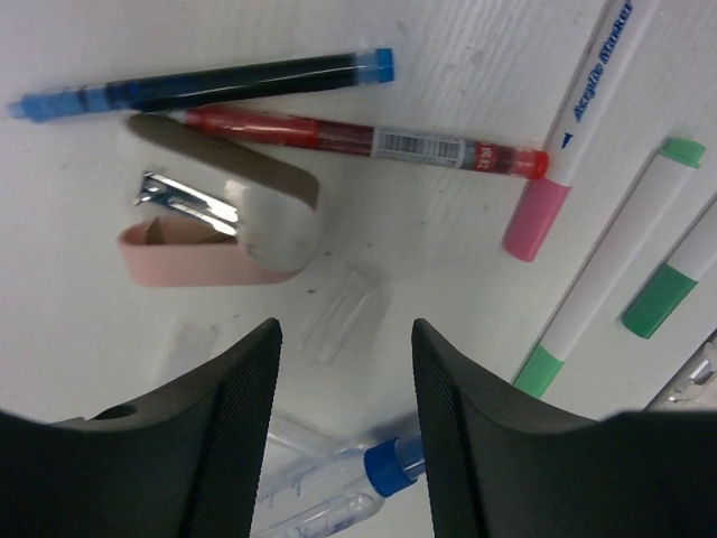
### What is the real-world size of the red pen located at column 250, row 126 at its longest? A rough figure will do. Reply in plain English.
Roughly 122 millimeters.

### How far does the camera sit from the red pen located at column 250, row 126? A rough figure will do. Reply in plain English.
It's about 134 millimeters away.

